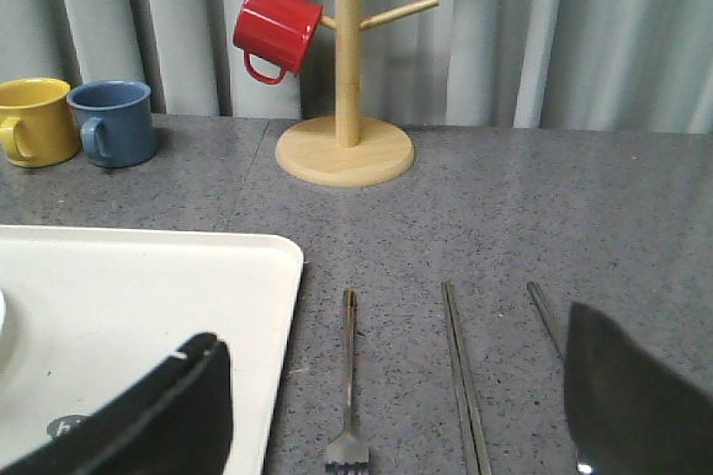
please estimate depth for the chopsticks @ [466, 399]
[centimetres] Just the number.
38.4
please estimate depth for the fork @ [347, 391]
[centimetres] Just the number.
38.4
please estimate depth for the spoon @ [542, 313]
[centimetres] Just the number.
45.4
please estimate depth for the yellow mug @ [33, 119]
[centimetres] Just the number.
58.2
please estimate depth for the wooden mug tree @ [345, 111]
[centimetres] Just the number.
63.1
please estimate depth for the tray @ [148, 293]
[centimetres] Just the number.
45.2
